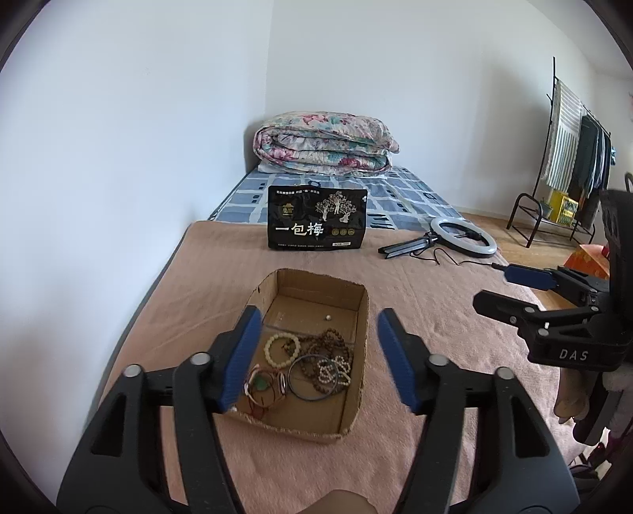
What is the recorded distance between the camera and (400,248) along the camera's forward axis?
599mm

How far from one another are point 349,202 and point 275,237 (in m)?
0.191

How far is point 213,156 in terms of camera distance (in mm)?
725

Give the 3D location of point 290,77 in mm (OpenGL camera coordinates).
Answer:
(-171, 1114, -1285)

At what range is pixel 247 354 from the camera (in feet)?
0.307

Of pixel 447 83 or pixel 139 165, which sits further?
pixel 447 83

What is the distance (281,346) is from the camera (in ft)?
1.142

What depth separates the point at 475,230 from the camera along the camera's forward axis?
2.433 feet

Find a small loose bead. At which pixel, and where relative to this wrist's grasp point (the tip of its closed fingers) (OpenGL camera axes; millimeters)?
(328, 317), offset (18, -80, -270)

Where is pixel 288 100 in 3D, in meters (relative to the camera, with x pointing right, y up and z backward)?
(-0.189, 0.974, -1.375)

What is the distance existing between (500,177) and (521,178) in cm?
28.8

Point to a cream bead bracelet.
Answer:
(282,346)

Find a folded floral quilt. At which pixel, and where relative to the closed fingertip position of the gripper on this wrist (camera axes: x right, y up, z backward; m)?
(325,144), offset (0.037, 0.555, -0.994)

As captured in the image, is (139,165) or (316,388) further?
(139,165)

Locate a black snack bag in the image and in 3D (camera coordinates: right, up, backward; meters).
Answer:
(316,223), at (-0.002, 0.061, -0.561)

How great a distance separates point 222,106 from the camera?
2.334 feet

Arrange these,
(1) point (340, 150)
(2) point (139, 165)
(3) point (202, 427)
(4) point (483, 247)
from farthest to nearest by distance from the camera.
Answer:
(1) point (340, 150) → (4) point (483, 247) → (2) point (139, 165) → (3) point (202, 427)

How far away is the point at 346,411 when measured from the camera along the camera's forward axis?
251mm

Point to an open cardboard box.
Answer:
(358, 316)

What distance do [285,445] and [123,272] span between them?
384 millimetres

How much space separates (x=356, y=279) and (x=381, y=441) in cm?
33.0

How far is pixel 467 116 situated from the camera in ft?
4.571

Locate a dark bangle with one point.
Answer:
(312, 377)
